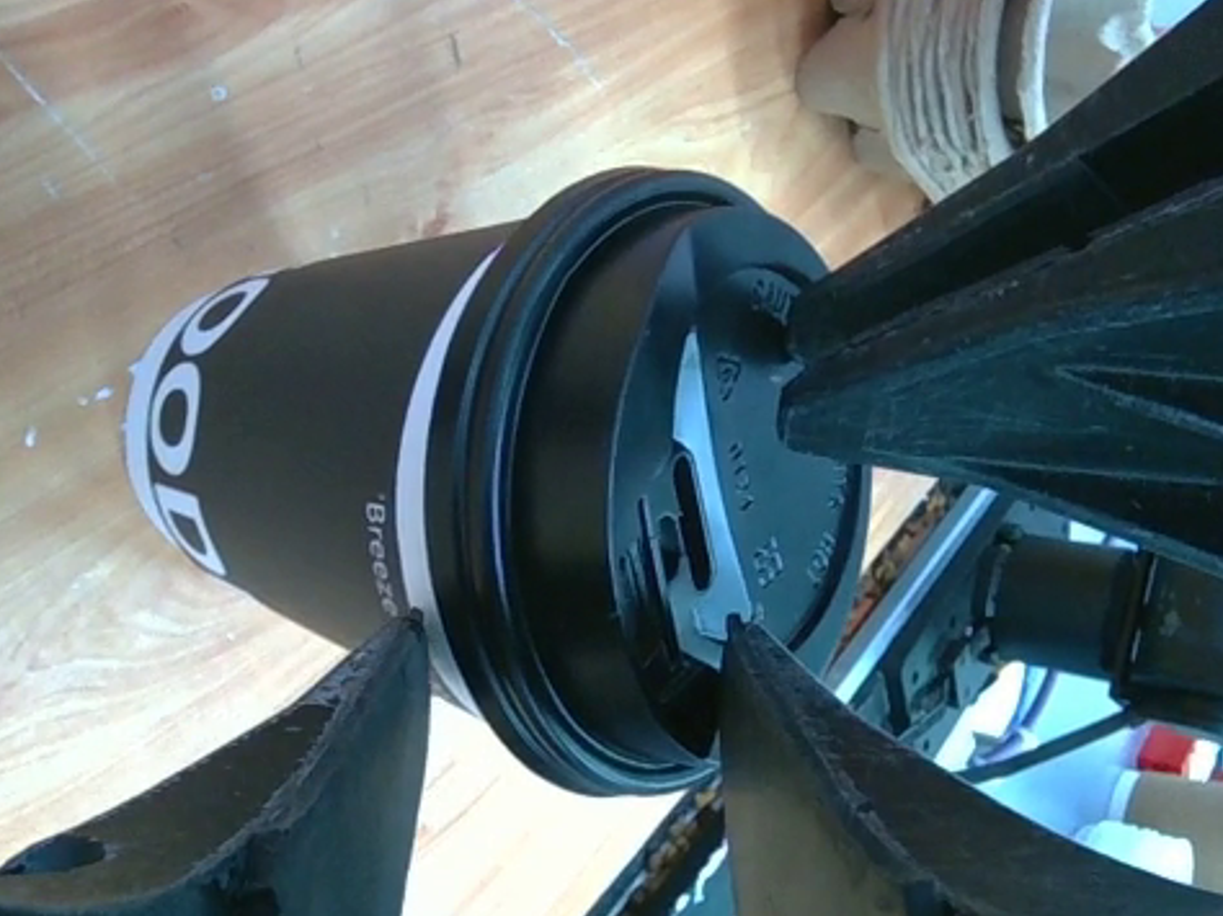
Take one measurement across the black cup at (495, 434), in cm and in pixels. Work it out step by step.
True size ≈ 8.1 cm
Endpoints: (438, 239), (600, 791)
Apparent size = √((600 − 438)² + (791 − 239)²) = 575 px
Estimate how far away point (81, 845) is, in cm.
7.4
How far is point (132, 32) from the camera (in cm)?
20.3
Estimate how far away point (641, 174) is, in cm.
14.9
